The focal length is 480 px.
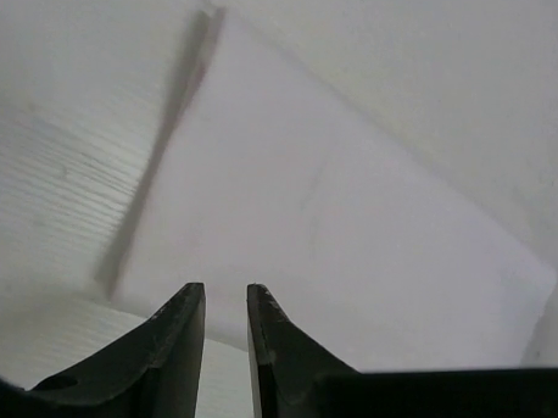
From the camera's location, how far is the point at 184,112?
0.680 ft

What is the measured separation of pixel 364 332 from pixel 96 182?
0.590 ft

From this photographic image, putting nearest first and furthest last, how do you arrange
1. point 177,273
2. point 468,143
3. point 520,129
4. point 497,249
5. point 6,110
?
point 6,110, point 177,273, point 468,143, point 497,249, point 520,129

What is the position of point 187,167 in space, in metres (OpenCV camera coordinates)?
(-0.040, -0.018, 0.207)

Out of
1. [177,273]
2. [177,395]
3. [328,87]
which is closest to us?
[177,395]

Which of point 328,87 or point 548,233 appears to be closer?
point 328,87

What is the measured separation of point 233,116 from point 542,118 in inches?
13.33

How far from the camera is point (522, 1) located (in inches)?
16.56

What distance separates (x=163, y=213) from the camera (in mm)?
199

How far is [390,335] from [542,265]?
0.224 m

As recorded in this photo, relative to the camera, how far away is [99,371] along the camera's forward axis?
0.251ft

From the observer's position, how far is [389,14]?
0.303 meters

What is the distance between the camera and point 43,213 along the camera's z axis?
0.167 metres

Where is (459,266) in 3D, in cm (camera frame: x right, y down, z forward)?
(13.0, 4.2, 35.2)

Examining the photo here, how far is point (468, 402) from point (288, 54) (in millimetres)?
234

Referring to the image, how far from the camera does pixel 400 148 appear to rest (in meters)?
0.308

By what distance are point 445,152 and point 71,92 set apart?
25.4 cm

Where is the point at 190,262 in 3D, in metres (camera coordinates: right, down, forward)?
(-0.039, 0.024, 0.207)

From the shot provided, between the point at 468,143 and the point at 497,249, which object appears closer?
the point at 468,143

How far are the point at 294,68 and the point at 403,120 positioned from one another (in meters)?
0.094

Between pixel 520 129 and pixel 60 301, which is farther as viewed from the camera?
pixel 520 129

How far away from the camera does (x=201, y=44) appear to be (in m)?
0.214

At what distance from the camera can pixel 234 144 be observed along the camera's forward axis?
0.736 feet
